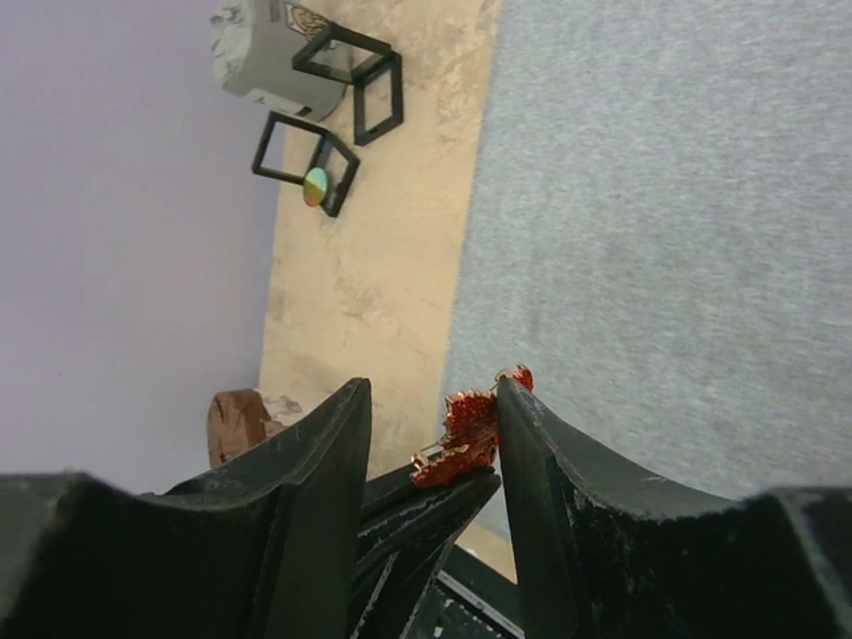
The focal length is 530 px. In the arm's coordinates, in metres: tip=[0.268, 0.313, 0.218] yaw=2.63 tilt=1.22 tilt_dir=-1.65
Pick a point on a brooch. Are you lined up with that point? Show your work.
Brooch: at (466, 429)
Spot straight below the gripper: (716, 396)
Offset right in the image ≈ 0.003 m
Offset up in the image ≈ -0.011 m
Image right, in the arm's axes = (cos(yaw), sin(yaw)) = (cos(2.63), sin(2.63)) = (-0.872, 0.490)
Image up, in the arm's axes = (-sin(yaw), cos(yaw)) = (-0.490, -0.872)
Move = offset right * image right + offset up * image up = 0.003 * (-0.872, 0.490) + (-0.011) * (-0.490, -0.872) = (0.003, 0.011) m
New position = tip + move = (0.268, 0.313) + (0.003, 0.011) = (0.271, 0.324) m
Length of the move = sqrt(0.003^2 + 0.011^2) = 0.011 m
Lined up (within 0.02 m)? 0.011 < 0.02, so yes
